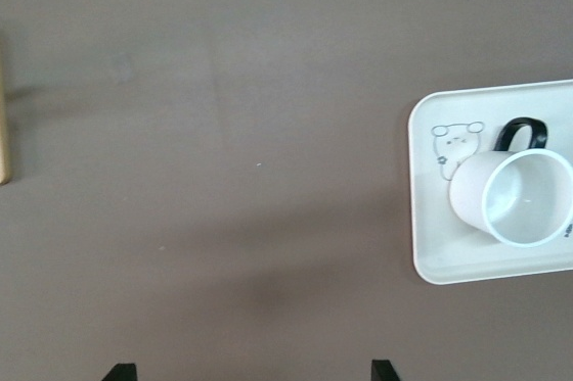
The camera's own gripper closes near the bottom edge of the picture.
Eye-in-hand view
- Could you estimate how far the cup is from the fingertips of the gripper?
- Approximately 0.424 m
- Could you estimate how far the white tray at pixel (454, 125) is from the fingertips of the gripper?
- Approximately 0.382 m
